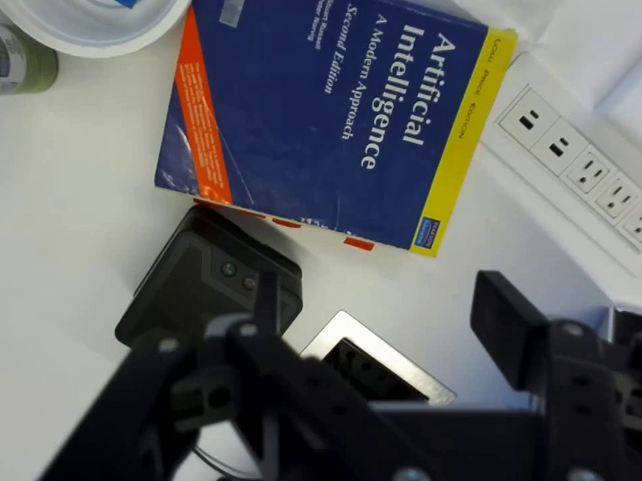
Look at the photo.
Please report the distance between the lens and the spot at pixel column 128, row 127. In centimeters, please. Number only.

41.1

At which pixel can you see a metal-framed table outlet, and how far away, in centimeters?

column 388, row 354, 51.0cm

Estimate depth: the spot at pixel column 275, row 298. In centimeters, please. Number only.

14.1

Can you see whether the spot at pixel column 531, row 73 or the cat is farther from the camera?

not in view

